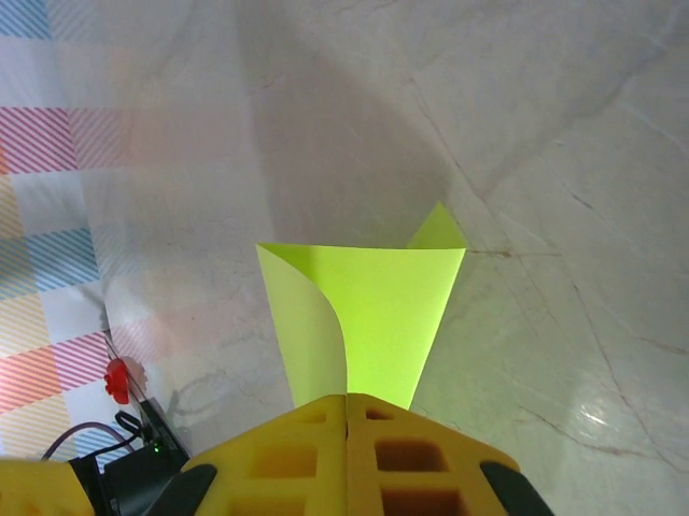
Input: Which lies at a shorter distance from the camera: the spot at pixel (251, 244) or the spot at pixel (593, 123)? Tell me briefly.
Output: the spot at pixel (593, 123)
Input: Is the spot at pixel (580, 137) or is the spot at pixel (111, 343) the farther one from the camera? Answer in a sentence.
Output: I'd go with the spot at pixel (111, 343).
Input: Find the depth of the spot at pixel (374, 209). Tell me briefly.
Output: Roughly 5.9 inches.
Input: Camera-to-spot at pixel (656, 209) range? Tell me briefly.
Output: Looks like 3.4 inches.
Input: Find the distance between the spot at pixel (111, 343) and the spot at pixel (257, 319). Answer in a sentence.
Output: That's roughly 20.8 inches.
Input: In this image, is the spot at pixel (257, 319) over 13 inches away from the camera?
Output: No.
Input: What distance is there between the spot at pixel (374, 209) and the spot at pixel (580, 137)? Tell me briefly.
Output: About 2.7 inches apart.
